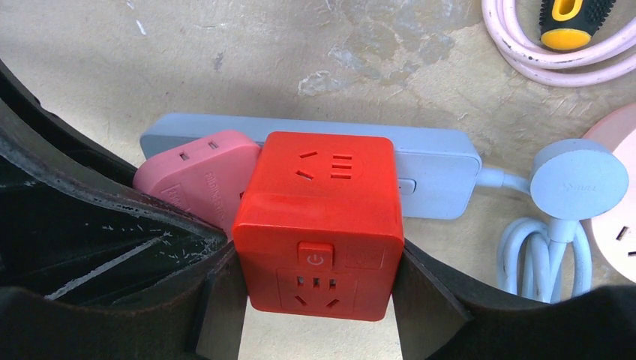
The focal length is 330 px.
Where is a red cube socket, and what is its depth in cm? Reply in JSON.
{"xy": [319, 232], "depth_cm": 10.7}
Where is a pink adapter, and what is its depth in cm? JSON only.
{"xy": [195, 175], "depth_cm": 13.2}
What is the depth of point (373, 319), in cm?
13.6
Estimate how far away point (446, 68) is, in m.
0.186
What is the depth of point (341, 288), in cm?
12.4
